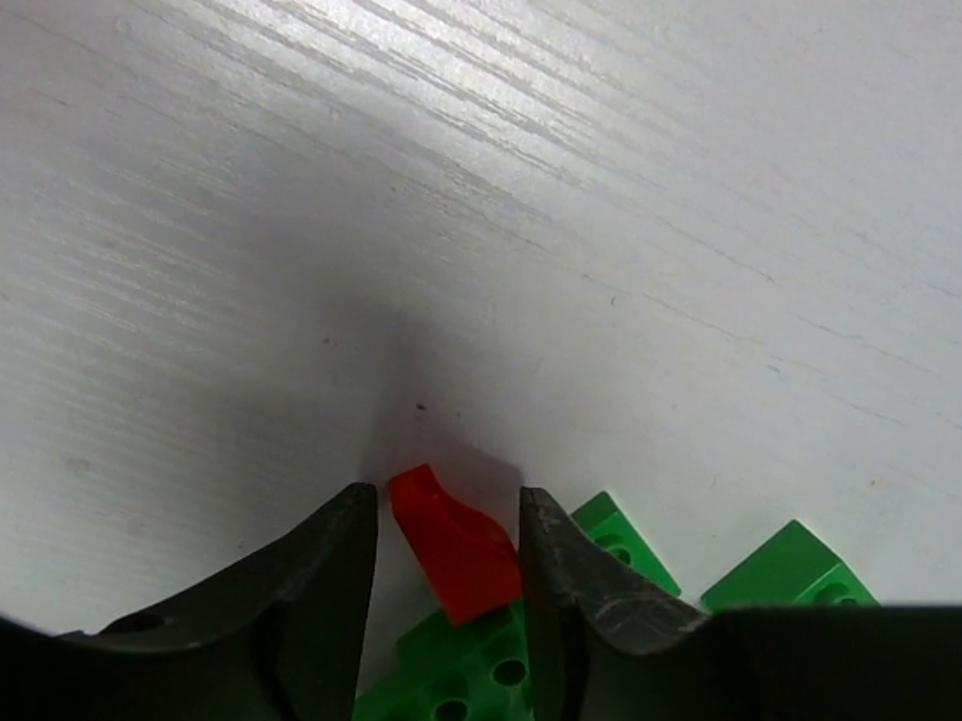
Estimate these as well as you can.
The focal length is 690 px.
### Sliding the small green brick @ (793, 570) straight sideways in the image until it meets the small red lego @ (466, 552), which direction would it travel: right or left?
left

### Which side of the small green brick @ (793, 570), left or right from the camera's view, can a gripper come in from sideways with no risk of bumping the small red lego @ (466, 552)?
right

